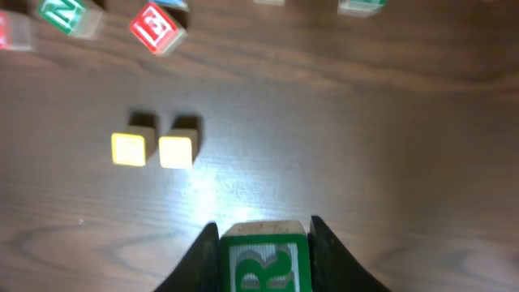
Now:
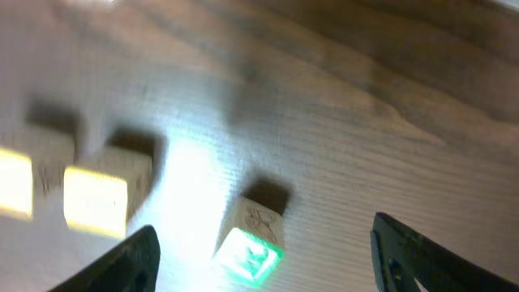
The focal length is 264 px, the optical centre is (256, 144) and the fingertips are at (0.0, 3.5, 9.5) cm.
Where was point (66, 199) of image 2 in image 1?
[161, 154]
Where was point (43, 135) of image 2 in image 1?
[140, 129]
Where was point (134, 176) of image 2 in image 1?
[192, 137]
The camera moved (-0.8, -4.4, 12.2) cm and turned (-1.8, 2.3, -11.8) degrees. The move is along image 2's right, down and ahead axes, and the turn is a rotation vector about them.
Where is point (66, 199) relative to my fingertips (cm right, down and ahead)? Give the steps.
Match in image 1: (161, 154)
Lens distortion: small
Corrected for the turn = (161, 154) rotated by (1.8, -2.3, 11.8) degrees = (150, 125)
Shift in x = 150 − 66 = 84 px
Pixels from centre = 150 − 256 = -106 px
Depth = (focal length × move right − pixels from centre × move ahead) ÷ shift = (264 × (-0.8) − (-106) × 12.2) ÷ 84 = (-211.2 − (-1293.2)) ÷ 84 = 1082 ÷ 84 = 12.9 cm
Right of the camera = (x − centre x) × depth ÷ focal length = (66 − 256) × 12.9 ÷ 264 = -9.3 cm
Down from the camera = (y − centre y) × depth ÷ focal length = (199 − 144) × 12.9 ÷ 264 = 2.7 cm
From the fingertips = (right, down, depth) − fingertips = (-9.3, 2.7, 12.9) − (0.0, 3.5, 9.5) = (-9.3, -0.8, 3.4) cm
If I closed now, would that point be between the fingertips? no
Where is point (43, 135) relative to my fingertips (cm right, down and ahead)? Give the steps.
Match in image 1: (140, 129)
Lens distortion: small
Corrected for the turn = (140, 129) rotated by (1.8, -2.3, 11.8) degrees = (133, 95)
Shift in x = 133 − 43 = 90 px
Pixels from centre = 133 − 256 = -123 px
Depth = (focal length × move right − pixels from centre × move ahead) ÷ shift = (264 × (-0.8) − (-123) × 12.2) ÷ 90 = (-211.2 − (-1500.6)) ÷ 90 = 1289.4 ÷ 90 = 14.3 cm
Right of the camera ≈ -11.7 cm
Down from the camera ≈ -0.5 cm
From the fingertips = (right, down, depth) − fingertips = (-11.7, -0.5, 14.3) − (0.0, 3.5, 9.5) = (-11.7, -4.0, 4.8) cm
If I closed now, would that point be between the fingertips? no
